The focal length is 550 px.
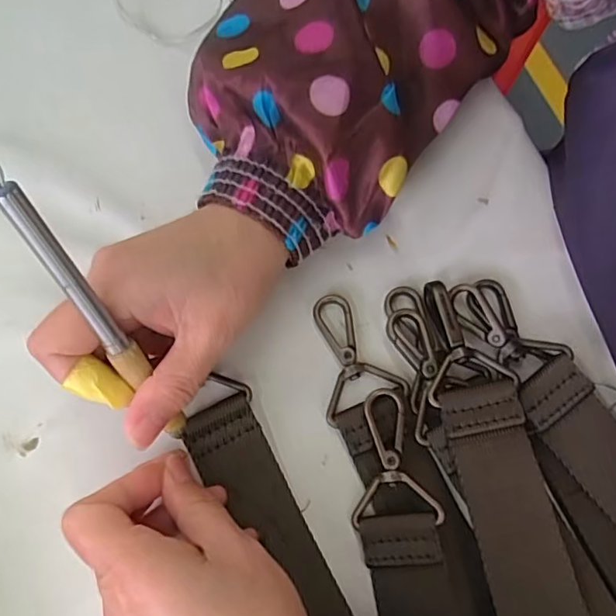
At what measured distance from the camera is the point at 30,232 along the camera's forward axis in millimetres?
183

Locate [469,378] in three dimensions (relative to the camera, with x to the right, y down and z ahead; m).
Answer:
(0.080, 0.035, 0.270)

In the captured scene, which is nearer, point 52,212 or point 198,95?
point 198,95

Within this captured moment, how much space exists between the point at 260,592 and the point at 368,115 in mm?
194

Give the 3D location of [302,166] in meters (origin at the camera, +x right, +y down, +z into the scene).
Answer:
(-0.002, -0.063, 0.249)

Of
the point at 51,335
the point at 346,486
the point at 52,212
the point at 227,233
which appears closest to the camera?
the point at 51,335

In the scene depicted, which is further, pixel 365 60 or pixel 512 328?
pixel 512 328

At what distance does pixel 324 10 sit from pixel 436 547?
239 millimetres

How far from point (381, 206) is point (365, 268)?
0.041 meters

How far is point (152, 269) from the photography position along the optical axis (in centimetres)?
21.7

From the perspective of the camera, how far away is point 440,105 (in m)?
0.275

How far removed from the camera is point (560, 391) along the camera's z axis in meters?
0.255

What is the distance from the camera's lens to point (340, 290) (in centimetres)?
28.9

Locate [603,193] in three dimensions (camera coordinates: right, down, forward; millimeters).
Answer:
(137, -53, 257)

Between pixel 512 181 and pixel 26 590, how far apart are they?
315 millimetres

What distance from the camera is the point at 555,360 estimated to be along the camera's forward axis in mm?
261

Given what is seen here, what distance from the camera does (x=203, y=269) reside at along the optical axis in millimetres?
223

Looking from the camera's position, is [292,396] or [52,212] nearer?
[292,396]

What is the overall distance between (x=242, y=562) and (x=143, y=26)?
0.986 ft

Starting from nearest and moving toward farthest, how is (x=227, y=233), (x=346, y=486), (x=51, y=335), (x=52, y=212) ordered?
(x=51, y=335) → (x=227, y=233) → (x=346, y=486) → (x=52, y=212)

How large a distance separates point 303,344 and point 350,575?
11.1 cm

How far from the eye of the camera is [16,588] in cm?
25.3

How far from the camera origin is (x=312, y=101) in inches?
9.04
